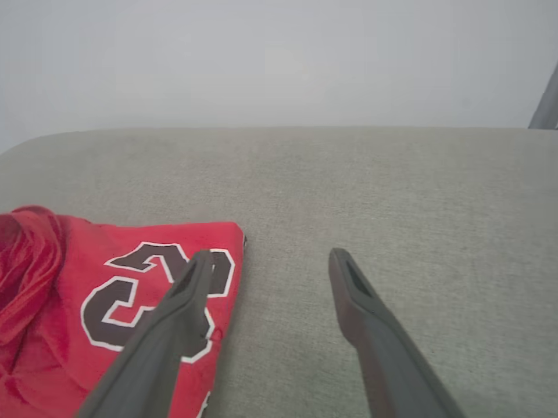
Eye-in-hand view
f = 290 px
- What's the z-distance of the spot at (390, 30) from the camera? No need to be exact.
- It's roughly 43 cm from the lens.
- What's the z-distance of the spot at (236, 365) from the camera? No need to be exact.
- It's roughly 19 cm from the lens.
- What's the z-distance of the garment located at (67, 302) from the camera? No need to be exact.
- It's roughly 17 cm from the lens.
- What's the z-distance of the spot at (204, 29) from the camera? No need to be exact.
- It's roughly 47 cm from the lens.
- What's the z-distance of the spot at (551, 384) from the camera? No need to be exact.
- It's roughly 15 cm from the lens.
